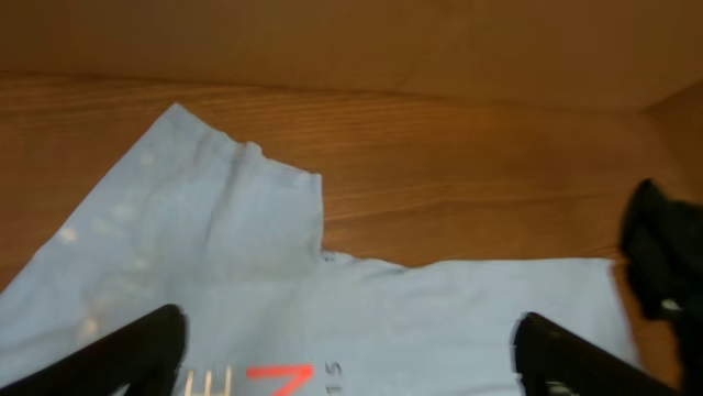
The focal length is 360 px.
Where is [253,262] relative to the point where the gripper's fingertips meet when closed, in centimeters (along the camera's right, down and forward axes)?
(-8.8, 2.3, 22.3)

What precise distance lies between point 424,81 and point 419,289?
257 millimetres

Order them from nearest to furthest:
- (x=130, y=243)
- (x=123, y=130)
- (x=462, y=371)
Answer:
1. (x=130, y=243)
2. (x=123, y=130)
3. (x=462, y=371)

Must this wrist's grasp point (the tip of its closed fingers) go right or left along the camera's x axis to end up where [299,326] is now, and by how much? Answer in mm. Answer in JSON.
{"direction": "left", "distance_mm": 47}

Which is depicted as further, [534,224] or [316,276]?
[534,224]

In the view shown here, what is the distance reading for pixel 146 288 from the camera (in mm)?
278

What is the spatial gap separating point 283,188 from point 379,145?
0.134m

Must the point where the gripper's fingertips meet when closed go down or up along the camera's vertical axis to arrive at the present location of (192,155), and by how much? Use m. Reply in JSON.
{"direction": "up", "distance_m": 0.074}

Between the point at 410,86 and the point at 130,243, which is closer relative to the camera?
the point at 130,243

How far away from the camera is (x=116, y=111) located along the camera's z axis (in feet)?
1.041

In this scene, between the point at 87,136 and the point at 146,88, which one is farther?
the point at 146,88

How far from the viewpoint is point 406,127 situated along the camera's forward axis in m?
0.458

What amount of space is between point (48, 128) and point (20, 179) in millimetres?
49

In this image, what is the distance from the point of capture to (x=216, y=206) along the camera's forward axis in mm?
323

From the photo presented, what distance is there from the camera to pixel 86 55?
0.293 metres

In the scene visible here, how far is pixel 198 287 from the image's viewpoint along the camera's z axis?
0.960 ft

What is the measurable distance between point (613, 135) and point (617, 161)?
0.194ft

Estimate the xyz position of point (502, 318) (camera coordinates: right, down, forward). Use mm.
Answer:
(172, 137, 408)

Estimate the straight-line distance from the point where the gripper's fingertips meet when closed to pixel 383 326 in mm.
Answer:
269

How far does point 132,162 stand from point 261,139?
11.8 cm

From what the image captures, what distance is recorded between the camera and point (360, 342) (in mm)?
332

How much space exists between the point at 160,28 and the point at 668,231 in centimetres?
70.8

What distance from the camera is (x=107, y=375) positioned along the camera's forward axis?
6.6 centimetres

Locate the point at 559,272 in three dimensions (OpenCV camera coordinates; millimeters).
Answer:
(278, 98, 476)

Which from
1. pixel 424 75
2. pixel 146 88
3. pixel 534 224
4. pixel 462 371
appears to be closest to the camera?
pixel 146 88

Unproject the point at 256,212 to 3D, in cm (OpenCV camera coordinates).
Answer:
(-9.1, 1.3, 33.6)

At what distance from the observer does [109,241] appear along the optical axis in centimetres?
27.9
